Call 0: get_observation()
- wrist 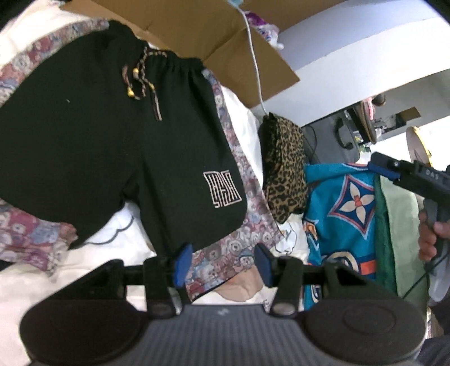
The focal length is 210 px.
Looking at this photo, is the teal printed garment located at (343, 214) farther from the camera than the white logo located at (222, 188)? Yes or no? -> yes
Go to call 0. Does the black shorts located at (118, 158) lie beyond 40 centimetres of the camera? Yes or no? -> no
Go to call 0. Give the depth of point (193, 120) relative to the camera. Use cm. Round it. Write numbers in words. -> forty-four centimetres
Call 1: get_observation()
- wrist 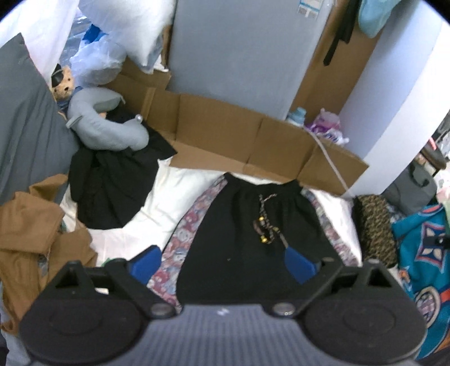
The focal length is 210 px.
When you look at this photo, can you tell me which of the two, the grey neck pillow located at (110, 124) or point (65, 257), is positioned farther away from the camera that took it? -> the grey neck pillow located at (110, 124)
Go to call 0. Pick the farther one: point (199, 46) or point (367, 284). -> point (199, 46)
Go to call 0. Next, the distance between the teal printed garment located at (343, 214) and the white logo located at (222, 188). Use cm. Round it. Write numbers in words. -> forty-six centimetres
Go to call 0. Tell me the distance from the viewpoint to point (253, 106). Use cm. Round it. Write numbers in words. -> sixty-eight centimetres
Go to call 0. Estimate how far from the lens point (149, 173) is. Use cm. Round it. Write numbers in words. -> thirty-one centimetres
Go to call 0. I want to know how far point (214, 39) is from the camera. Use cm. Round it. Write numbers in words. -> forty-eight centimetres
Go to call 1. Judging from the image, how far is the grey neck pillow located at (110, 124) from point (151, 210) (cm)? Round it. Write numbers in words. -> twenty-seven centimetres
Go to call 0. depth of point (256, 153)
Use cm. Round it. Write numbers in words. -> fifty-nine centimetres
